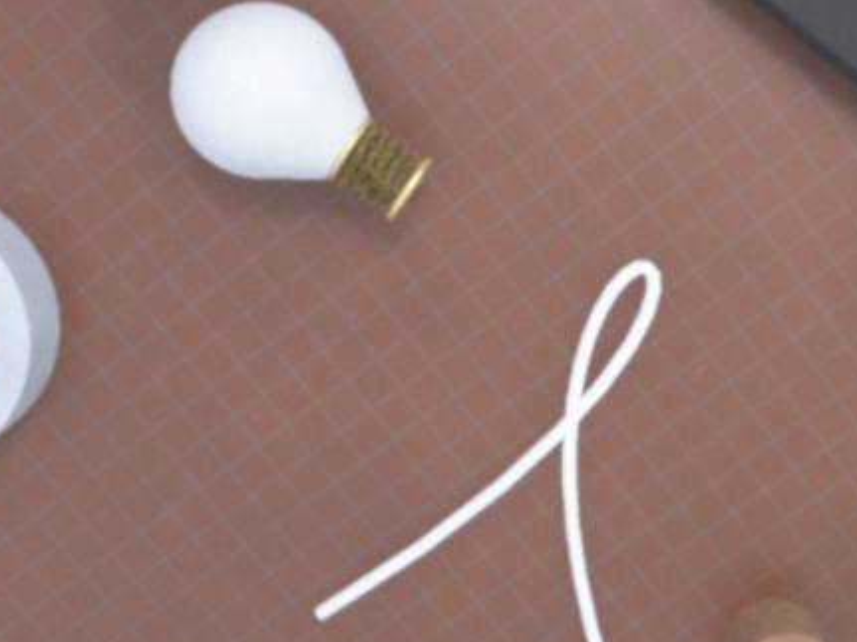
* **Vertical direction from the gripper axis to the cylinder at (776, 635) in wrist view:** down
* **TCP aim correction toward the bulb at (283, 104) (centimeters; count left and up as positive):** [7.0, 3.3]
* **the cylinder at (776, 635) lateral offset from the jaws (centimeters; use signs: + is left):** -9.7
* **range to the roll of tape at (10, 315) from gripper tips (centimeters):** 30.7
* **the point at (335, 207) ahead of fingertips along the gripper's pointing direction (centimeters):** 27.4
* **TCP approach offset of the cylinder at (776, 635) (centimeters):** 25.0
